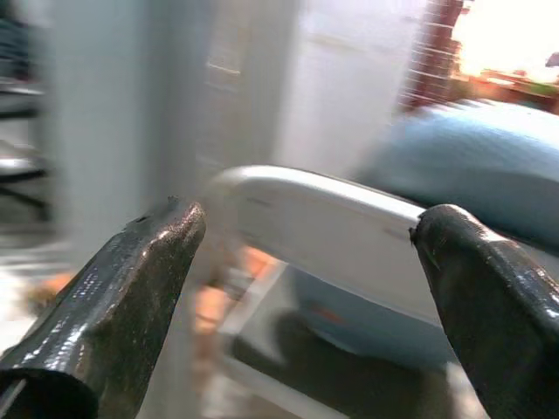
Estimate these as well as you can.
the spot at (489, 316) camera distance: 6.8 cm
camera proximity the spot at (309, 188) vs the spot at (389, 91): the spot at (309, 188)
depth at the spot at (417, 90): 83.4 cm
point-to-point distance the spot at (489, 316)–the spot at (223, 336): 57.1 cm
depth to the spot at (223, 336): 58.7 cm
